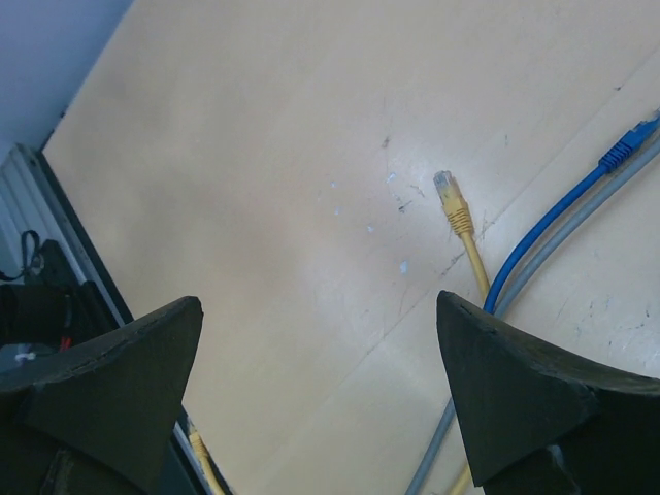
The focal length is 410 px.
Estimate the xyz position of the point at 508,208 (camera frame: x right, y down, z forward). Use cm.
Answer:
(11.3, -2.7, 26.0)

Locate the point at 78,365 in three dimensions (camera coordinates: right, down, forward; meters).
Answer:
(-0.052, 0.024, 0.083)

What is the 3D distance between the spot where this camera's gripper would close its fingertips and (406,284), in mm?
147

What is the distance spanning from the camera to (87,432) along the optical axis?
0.081 meters

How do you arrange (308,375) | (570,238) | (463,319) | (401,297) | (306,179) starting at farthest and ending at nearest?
1. (306,179)
2. (308,375)
3. (401,297)
4. (570,238)
5. (463,319)

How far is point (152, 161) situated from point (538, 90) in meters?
0.370

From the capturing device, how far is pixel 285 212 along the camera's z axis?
342 mm

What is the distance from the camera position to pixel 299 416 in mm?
309

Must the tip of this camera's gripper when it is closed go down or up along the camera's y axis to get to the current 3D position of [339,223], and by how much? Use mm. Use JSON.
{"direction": "up", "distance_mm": 40}

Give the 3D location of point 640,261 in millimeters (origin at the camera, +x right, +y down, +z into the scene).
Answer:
(171, 6, 224)

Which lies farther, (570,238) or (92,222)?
(92,222)

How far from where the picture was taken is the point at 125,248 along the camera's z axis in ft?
1.424

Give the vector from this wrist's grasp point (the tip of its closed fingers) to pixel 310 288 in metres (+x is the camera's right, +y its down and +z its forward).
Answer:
(-0.011, 0.010, 0.171)

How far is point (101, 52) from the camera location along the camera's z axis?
56.3 cm

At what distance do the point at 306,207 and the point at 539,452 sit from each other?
273 mm

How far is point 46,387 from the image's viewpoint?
0.070 meters

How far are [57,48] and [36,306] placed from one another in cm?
35.2

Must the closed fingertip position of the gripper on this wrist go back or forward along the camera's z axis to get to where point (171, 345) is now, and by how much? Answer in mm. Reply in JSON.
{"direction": "back", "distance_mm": 26}

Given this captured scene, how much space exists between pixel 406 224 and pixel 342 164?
0.074 m

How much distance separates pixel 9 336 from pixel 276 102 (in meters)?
0.341

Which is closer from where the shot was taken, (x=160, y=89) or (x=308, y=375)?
(x=308, y=375)

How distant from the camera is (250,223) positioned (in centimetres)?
35.8

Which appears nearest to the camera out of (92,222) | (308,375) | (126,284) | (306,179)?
(308,375)

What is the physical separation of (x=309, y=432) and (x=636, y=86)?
1.019 ft

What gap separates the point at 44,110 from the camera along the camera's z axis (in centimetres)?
57.4

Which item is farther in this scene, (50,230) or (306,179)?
(50,230)

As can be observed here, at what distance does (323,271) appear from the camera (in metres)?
0.317
